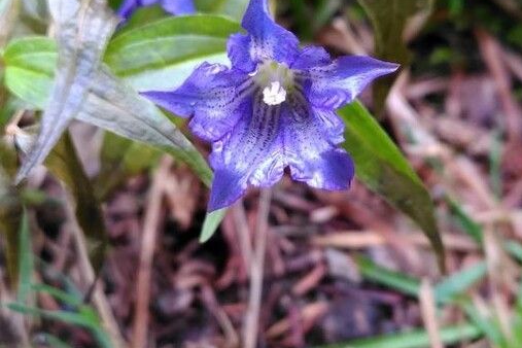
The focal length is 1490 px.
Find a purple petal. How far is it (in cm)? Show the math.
Pixel: (247, 153)
Edges: (212, 210), (273, 106)
Apparent size = sqrt((273 - 212)^2 + (210 - 106)^2) = 121 px
Physical size: about 1.9 cm
Depth = focal length * physical size / apparent size = 1490 * 1.9 / 121 = 23.4 cm
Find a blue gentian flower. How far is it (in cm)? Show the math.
Pixel: (272, 107)
Edges: (196, 134), (397, 66)
Apparent size = sqrt((397 - 196)^2 + (134 - 66)^2) = 212 px
Physical size: about 3.4 cm
Depth = focal length * physical size / apparent size = 1490 * 3.4 / 212 = 23.9 cm
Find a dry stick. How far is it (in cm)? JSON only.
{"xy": [254, 310], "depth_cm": 30.2}
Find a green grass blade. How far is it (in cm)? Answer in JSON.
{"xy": [385, 347], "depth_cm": 30.0}
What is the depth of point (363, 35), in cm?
33.8
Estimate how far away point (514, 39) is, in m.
0.345
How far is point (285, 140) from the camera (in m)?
0.242
